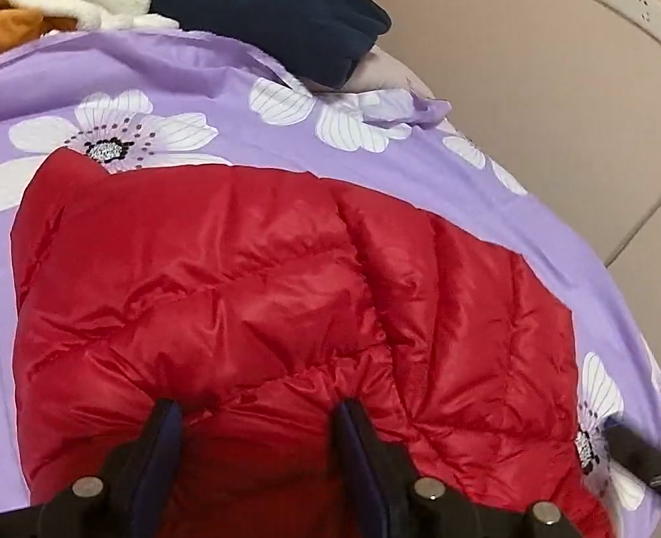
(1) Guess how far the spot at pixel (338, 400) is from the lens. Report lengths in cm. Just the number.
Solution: 12
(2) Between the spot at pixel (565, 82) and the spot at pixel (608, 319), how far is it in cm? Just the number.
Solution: 97
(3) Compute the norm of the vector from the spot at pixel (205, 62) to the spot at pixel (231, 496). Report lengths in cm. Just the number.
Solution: 58
